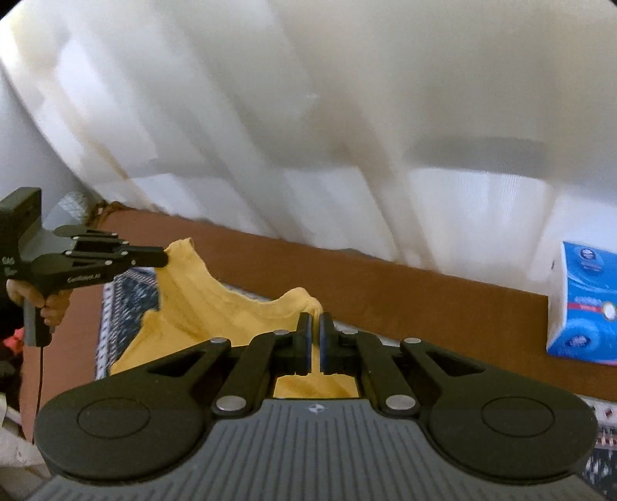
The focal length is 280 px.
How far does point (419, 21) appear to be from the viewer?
141 millimetres

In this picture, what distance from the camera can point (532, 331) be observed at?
206 millimetres

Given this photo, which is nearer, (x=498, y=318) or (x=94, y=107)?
(x=498, y=318)

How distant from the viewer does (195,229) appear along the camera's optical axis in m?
0.492

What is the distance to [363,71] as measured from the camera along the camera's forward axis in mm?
187

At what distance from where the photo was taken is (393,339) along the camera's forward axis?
255 mm

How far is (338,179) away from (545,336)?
0.257m

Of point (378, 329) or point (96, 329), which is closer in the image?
point (378, 329)

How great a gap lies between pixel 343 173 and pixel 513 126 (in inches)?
6.42

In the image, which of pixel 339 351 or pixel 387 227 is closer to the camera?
pixel 339 351

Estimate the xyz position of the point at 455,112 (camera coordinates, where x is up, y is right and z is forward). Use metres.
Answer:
(0.107, 0.109, 0.183)

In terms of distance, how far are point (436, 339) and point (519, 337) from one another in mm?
83

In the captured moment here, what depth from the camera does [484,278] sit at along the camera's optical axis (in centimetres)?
27.9

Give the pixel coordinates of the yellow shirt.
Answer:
[201, 305]

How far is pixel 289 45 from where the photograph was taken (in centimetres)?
18.3

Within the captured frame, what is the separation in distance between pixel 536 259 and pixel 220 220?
442 mm

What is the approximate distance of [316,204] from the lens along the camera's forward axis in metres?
0.318

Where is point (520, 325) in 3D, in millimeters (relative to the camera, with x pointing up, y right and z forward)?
(-69, 195, 216)
